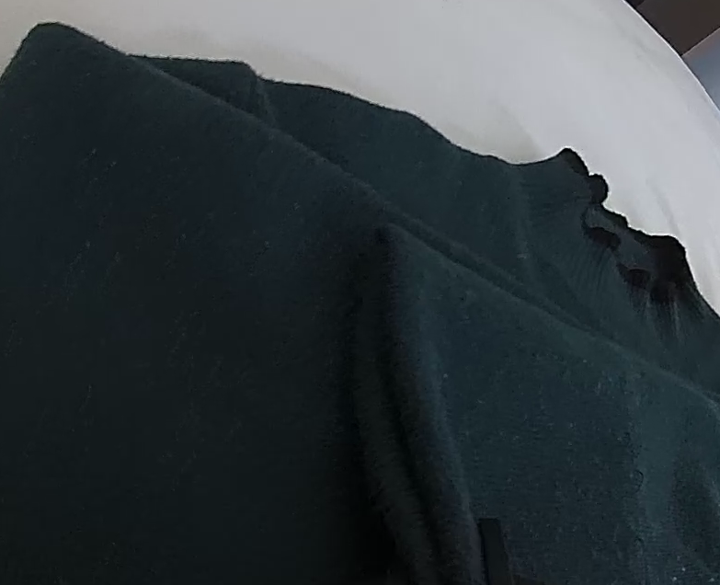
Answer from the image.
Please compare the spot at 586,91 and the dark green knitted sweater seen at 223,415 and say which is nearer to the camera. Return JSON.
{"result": "dark green knitted sweater seen at 223,415"}
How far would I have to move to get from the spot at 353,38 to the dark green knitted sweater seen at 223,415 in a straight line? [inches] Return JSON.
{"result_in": 7.4}
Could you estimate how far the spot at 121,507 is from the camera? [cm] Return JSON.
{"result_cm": 8.6}
